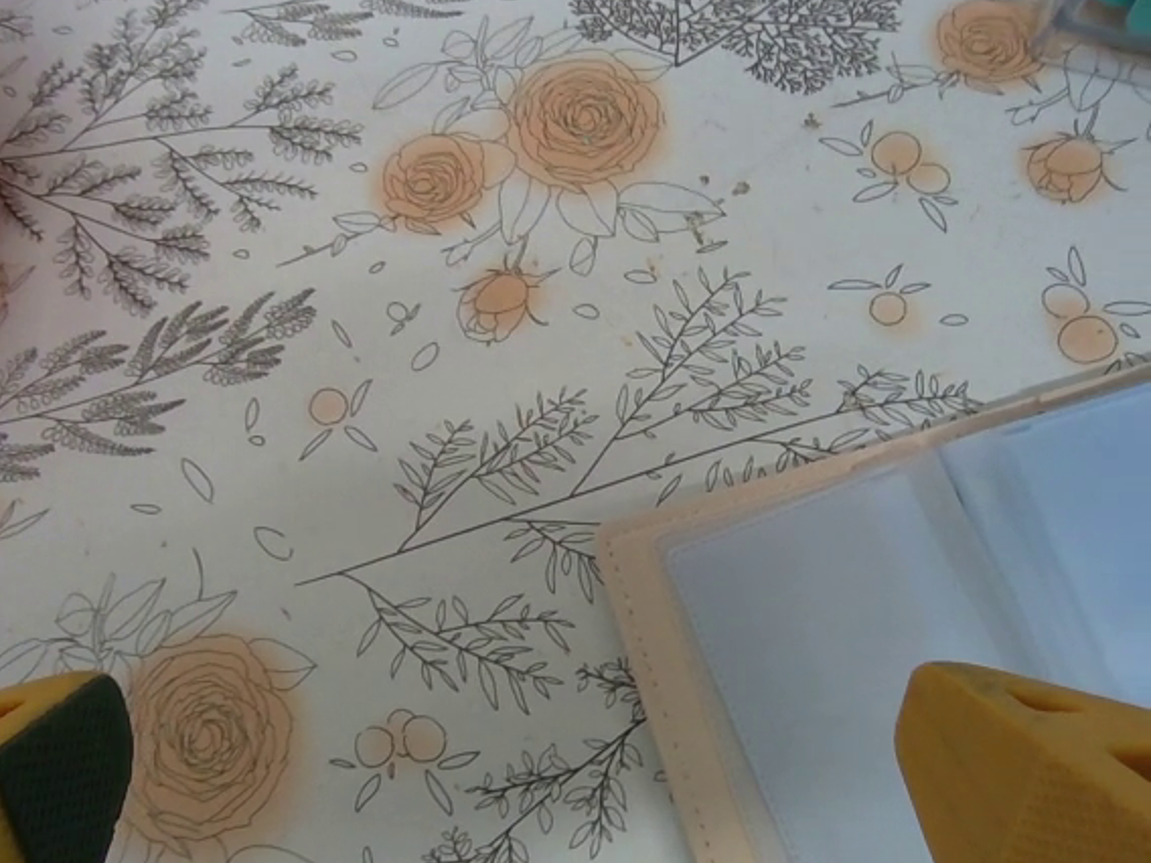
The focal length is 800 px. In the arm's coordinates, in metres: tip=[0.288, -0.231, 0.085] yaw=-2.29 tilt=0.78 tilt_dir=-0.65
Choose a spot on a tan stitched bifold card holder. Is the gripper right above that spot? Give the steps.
Tan stitched bifold card holder: pixel (726, 815)
Where the gripper would land: (539, 701)
Error right in the picture ≈ 0.036 m
Error up in the picture ≈ -0.022 m
Picture right, in the arm's axes = (cos(yaw), sin(yaw)) = (cos(-2.29), sin(-2.29)) = (-0.659, -0.752)
Picture up, in the arm's axes = (-sin(yaw), cos(yaw)) = (0.752, -0.659)
Move = error right · picture right + error up · picture up = 0.036 · (-0.659, -0.752) + (-0.022) · (0.752, -0.659) = (-0.040, -0.013) m
Target = tip + move = (0.288, -0.231) + (-0.040, -0.013) = (0.248, -0.244) m
Length of the move = √((-0.040)² + (-0.013)²) = 0.042 m
Lined up (within 0.02 m)? 0.042 ≥ 0.02, so no
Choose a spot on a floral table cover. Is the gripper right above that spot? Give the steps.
Floral table cover: pixel (384, 260)
Where the gripper would land: (539, 701)
Error right in the picture ≈ -0.036 m
Error up in the picture ≈ 0.104 m
Picture right, in the arm's axes = (cos(yaw), sin(yaw)) = (cos(-2.29), sin(-2.29)) = (-0.659, -0.752)
Picture up, in the arm's axes = (-sin(yaw), cos(yaw)) = (0.752, -0.659)
Move = error right · picture right + error up · picture up = -0.036 · (-0.659, -0.752) + 0.104 · (0.752, -0.659) = (0.102, -0.041) m
Target = tip + move = (0.288, -0.231) + (0.102, -0.041) = (0.390, -0.272) m
Length of the move = √(0.102² + (-0.041)²) = 0.110 m
Lined up (within 0.02 m)? 0.110 ≥ 0.02, so no
